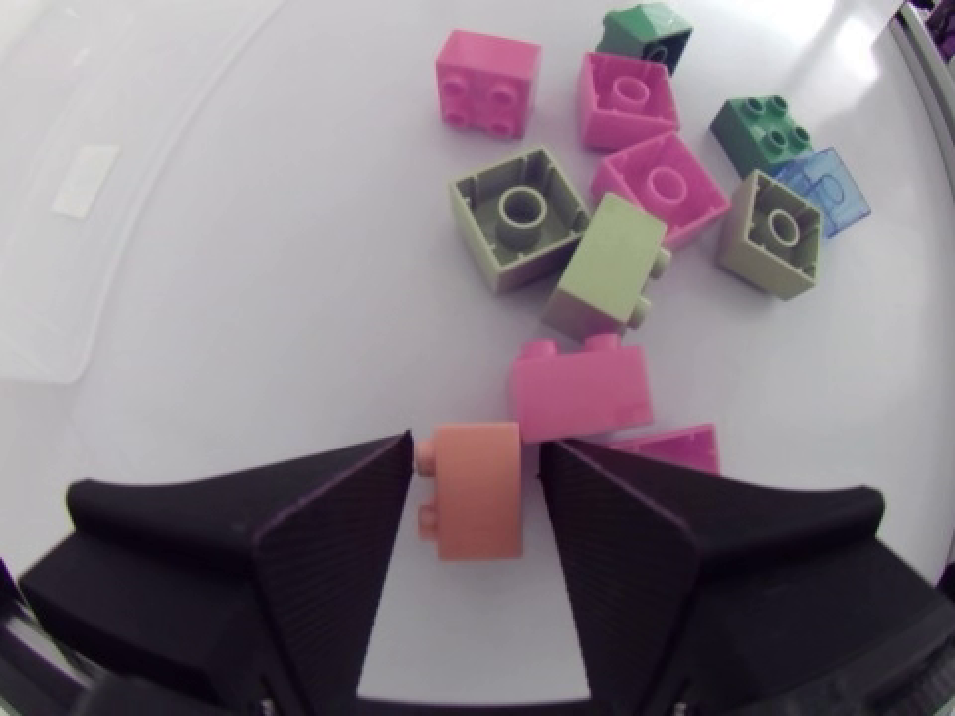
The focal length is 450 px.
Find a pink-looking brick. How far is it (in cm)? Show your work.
Location: (577, 384)
Opposite edges: (511, 395), (647, 377)
Size in pixels = sqrt((647 - 511)**2 + (395 - 377)**2) = 137 px
Real size ~ 3.2 cm
Depth = focal length * real size / size in pixels = 450 * 3.2 / 137 = 10.5 cm
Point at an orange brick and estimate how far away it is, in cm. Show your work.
Location: (476, 500)
Opposite edges: (434, 491), (520, 491)
Size in pixels = 520 - 434 = 86 px
Real size ~ 1.9 cm
Depth = focal length * real size / size in pixels = 450 * 1.9 / 86 = 9.9 cm
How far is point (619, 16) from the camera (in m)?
0.133
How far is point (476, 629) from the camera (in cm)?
11.1
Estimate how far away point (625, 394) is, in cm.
9.9
